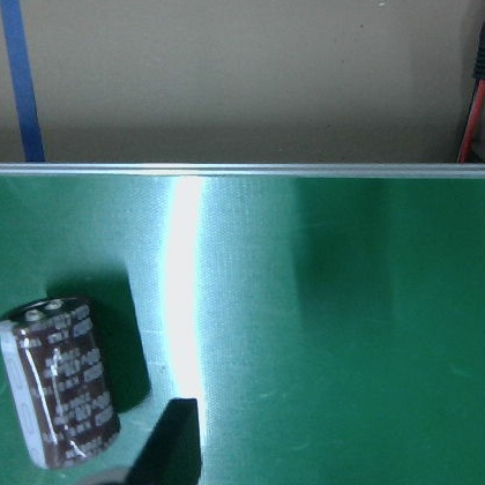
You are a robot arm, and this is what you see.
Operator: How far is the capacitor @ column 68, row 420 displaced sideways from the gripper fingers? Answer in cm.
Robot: 9.8 to the left
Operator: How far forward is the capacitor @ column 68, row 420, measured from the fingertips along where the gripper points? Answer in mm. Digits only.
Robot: 22
